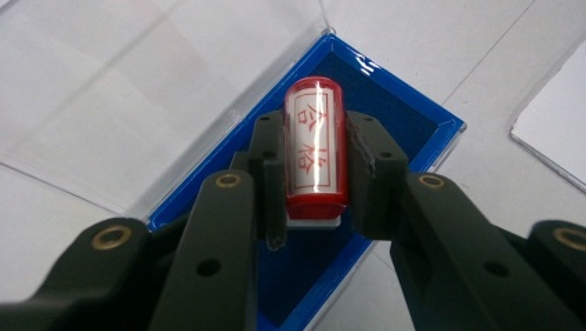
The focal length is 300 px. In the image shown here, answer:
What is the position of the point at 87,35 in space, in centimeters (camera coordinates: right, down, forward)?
(-12.9, -8.2, 18.6)

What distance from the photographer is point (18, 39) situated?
0.619ft

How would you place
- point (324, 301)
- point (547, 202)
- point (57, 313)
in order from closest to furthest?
1. point (57, 313)
2. point (324, 301)
3. point (547, 202)

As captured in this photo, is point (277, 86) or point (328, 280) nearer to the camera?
point (328, 280)

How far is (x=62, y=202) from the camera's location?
15.7 centimetres

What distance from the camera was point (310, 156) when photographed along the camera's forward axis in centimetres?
10.1

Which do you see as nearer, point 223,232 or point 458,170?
point 223,232

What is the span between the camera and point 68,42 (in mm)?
186

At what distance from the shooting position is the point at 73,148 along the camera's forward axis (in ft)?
0.543

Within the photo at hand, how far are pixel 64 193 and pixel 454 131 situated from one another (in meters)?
0.200

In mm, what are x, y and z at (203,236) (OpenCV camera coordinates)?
(-18, 14, 60)

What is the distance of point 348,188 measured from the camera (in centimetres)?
10.3

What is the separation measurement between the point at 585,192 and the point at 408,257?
0.129 metres

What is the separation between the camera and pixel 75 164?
163mm

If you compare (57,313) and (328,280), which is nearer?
(57,313)

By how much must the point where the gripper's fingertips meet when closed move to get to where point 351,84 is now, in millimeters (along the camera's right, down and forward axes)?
(25, -36, 44)

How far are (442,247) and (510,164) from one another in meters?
0.124

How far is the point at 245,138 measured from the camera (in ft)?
0.479

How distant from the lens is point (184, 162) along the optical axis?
0.524 feet

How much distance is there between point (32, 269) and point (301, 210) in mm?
145

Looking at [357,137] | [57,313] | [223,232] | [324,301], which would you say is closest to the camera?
[57,313]

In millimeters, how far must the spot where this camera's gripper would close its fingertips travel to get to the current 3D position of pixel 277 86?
55

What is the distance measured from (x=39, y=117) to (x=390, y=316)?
0.217 meters

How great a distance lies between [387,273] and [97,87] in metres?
0.190

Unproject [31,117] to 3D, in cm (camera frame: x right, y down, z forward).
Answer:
(-15.2, -2.8, 17.2)

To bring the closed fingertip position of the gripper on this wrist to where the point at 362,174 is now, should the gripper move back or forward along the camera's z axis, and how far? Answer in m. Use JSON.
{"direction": "back", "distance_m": 0.018}

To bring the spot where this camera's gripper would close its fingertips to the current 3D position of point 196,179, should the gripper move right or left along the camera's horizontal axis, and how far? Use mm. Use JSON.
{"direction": "left", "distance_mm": 49}
